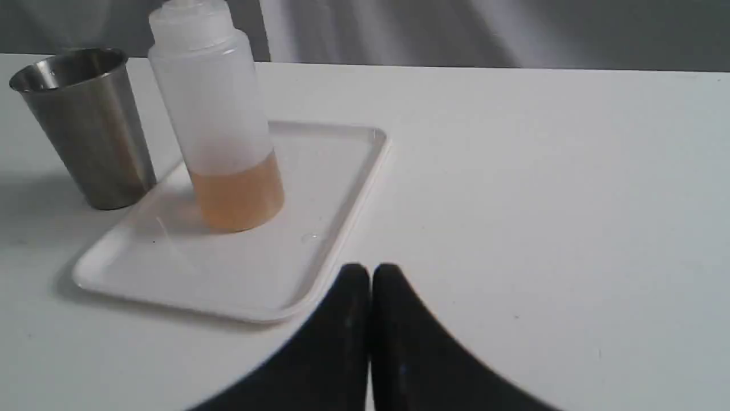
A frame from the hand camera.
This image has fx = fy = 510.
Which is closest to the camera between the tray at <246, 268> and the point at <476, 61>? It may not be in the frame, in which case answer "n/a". The tray at <246, 268>
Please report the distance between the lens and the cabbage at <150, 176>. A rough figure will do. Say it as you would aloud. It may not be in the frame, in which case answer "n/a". n/a
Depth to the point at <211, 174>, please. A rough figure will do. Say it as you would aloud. Thirty-nine centimetres
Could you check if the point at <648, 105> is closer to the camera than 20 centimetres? No
